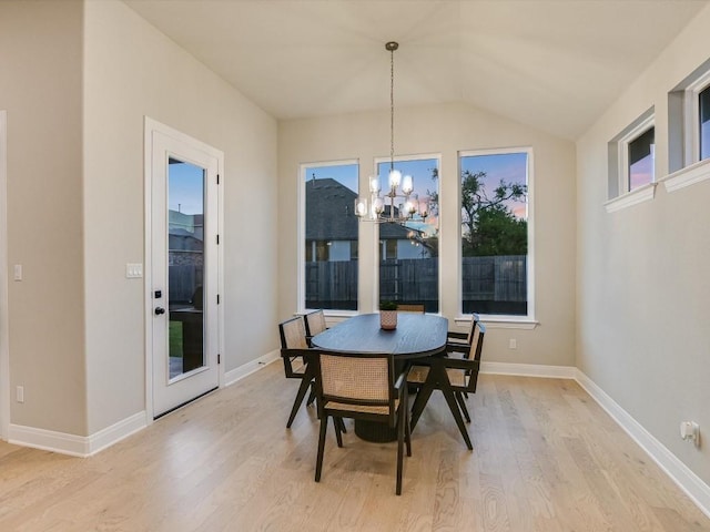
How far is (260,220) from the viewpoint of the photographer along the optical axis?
469cm

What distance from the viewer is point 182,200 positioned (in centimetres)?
344

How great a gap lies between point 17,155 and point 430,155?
3857mm

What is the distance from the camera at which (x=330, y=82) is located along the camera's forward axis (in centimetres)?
406

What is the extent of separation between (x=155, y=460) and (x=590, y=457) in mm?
2839

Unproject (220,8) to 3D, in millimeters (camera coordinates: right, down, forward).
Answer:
(-1014, -1940, 2879)

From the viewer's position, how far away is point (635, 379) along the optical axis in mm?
2803

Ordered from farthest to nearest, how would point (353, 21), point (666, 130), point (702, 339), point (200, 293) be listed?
point (200, 293), point (353, 21), point (666, 130), point (702, 339)

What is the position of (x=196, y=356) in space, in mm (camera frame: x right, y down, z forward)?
(-1494, 854, 3617)

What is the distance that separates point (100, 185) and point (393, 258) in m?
3.17

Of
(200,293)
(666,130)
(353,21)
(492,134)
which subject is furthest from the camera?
(492,134)

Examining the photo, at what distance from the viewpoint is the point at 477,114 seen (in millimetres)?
4449

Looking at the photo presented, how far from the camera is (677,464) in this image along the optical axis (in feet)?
7.34

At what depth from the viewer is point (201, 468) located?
2387mm

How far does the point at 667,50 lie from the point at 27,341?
4.62m

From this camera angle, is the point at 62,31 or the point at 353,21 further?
the point at 353,21

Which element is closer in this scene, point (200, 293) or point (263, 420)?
point (263, 420)

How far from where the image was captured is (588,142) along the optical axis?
3820 millimetres

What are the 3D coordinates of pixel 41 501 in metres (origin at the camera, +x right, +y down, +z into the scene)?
(-1.69, 1.27, 2.06)

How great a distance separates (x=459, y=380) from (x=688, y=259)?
1.56 meters

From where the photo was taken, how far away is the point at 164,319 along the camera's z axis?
320cm

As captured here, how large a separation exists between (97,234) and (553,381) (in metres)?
4.42

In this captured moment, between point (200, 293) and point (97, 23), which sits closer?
point (97, 23)
